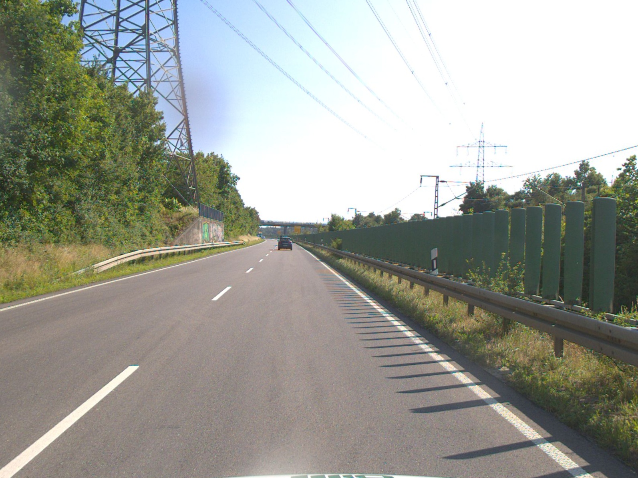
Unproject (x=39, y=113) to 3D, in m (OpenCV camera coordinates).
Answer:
(-9.83, -4.22, 22.56)

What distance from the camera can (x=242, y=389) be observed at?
6598 mm

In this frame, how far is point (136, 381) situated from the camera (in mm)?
6800

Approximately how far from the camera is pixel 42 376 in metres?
6.94

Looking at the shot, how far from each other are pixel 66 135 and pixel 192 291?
11.1 metres

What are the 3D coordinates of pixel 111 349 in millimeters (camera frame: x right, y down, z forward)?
(-2794, 1416, 8692)

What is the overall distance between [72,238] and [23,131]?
315 inches

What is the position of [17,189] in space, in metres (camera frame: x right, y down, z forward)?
(-10.24, -1.60, 21.73)

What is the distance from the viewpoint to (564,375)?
722 cm

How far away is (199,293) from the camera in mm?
16950

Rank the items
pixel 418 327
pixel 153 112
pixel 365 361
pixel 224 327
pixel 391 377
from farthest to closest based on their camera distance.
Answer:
1. pixel 153 112
2. pixel 418 327
3. pixel 224 327
4. pixel 365 361
5. pixel 391 377

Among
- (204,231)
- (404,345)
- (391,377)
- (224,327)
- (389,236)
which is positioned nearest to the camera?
(391,377)

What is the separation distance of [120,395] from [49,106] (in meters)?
19.1

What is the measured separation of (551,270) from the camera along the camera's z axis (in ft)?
27.9

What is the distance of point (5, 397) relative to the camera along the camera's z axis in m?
6.04

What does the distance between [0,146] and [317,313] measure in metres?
13.7

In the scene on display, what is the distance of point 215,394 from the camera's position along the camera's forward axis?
248 inches

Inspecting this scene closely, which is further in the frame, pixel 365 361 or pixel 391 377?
pixel 365 361

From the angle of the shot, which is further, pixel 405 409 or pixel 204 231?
pixel 204 231

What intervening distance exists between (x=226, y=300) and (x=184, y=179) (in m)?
48.2

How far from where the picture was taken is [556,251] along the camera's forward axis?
27.9ft

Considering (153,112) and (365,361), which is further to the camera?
(153,112)

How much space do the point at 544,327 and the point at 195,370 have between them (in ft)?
13.8
